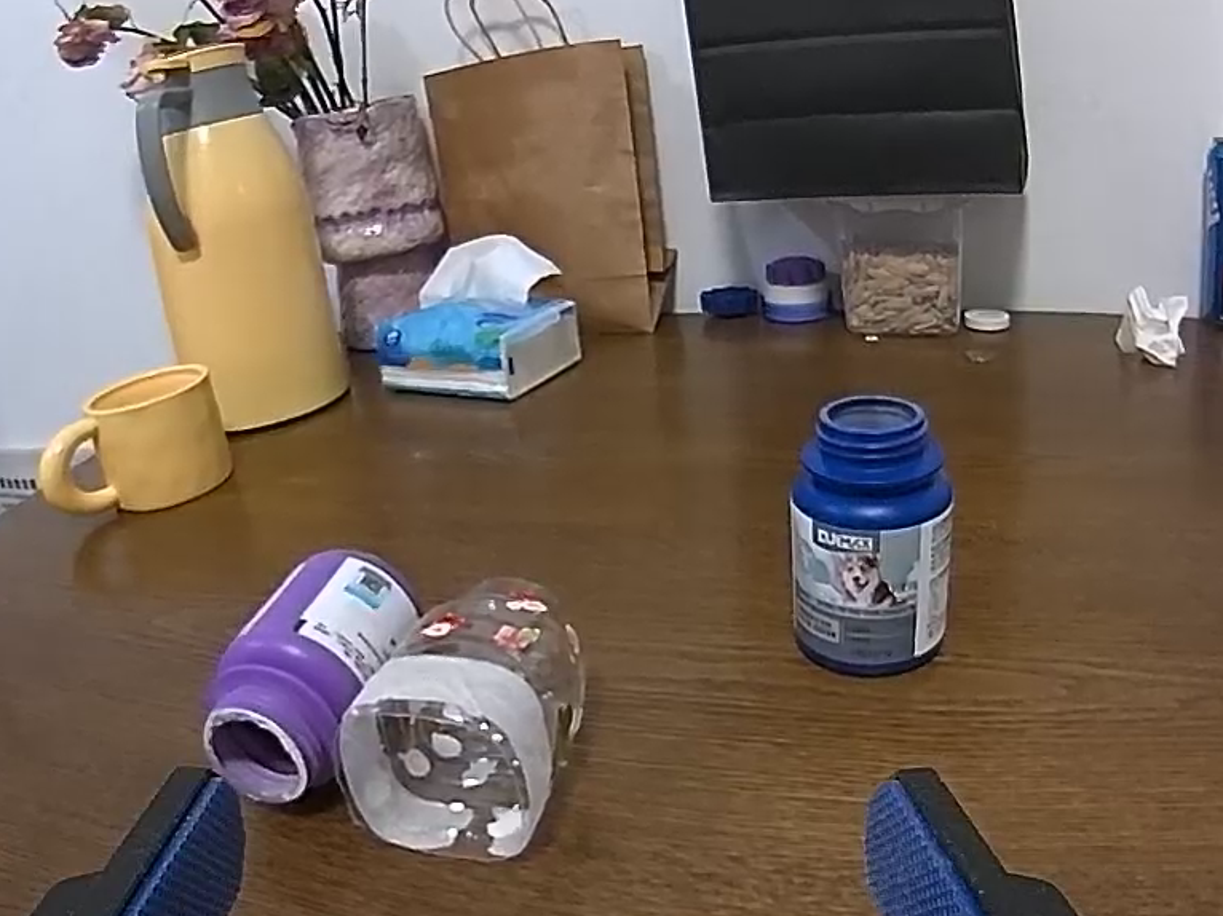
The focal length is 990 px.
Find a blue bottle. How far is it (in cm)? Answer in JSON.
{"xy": [875, 490], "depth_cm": 34.3}
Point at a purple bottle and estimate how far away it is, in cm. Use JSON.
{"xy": [281, 693], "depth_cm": 32.5}
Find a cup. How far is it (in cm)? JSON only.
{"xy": [157, 433], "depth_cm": 62.2}
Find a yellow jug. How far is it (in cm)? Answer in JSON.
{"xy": [237, 260], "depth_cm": 71.0}
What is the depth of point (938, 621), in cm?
36.7
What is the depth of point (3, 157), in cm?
114.3
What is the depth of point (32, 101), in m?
1.088
